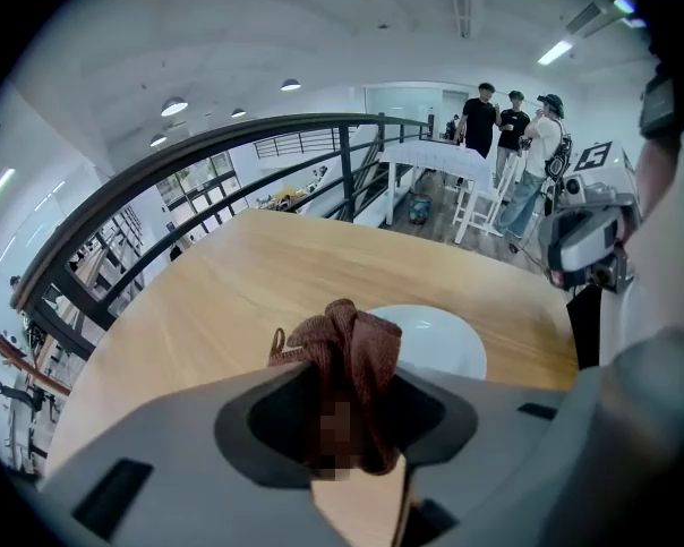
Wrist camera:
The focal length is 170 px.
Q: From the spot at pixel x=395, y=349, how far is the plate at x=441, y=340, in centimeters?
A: I'd say 10.8 cm.
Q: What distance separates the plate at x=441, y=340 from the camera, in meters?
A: I'd estimate 0.159 m.
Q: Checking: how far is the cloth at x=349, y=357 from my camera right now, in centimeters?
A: About 9.3 cm from the camera.
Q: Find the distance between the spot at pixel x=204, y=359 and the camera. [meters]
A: Estimated at 0.167 m.
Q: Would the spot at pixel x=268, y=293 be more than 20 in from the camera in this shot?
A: nope
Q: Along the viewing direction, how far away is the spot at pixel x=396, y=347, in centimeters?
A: 8.8 cm from the camera.
